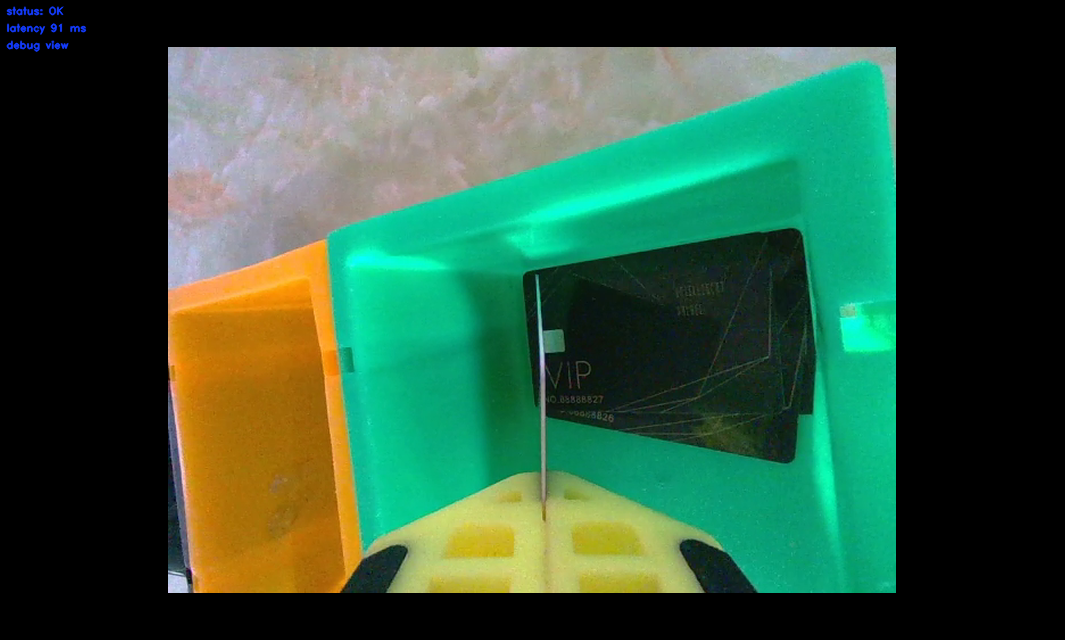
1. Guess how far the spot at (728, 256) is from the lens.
13.2 centimetres
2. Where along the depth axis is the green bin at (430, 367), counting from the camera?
13.1 centimetres
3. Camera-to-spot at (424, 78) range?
20.2 centimetres
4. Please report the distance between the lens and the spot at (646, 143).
7.2 centimetres
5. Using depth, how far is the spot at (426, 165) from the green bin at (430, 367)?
11.5 centimetres
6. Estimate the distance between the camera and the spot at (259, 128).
28.2 centimetres
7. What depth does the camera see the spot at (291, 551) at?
20.9 centimetres
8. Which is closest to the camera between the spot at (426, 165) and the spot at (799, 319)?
the spot at (799, 319)
